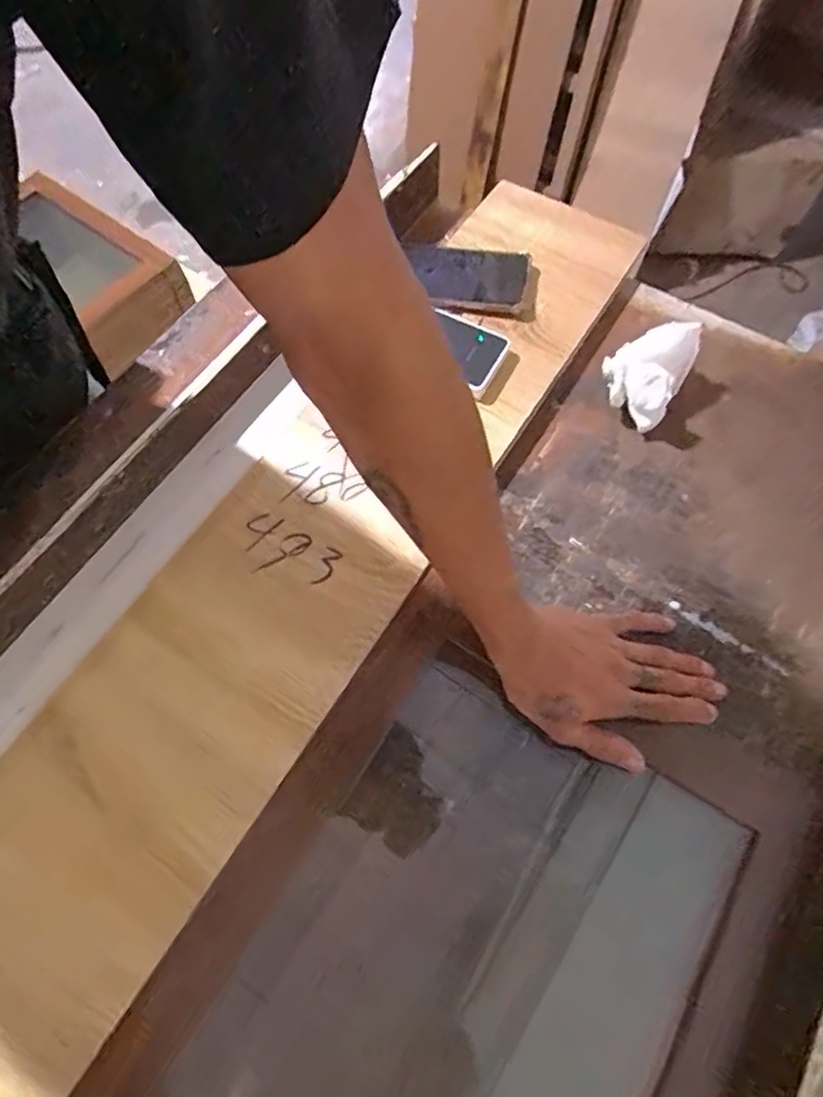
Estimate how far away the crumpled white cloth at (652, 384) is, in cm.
53.6
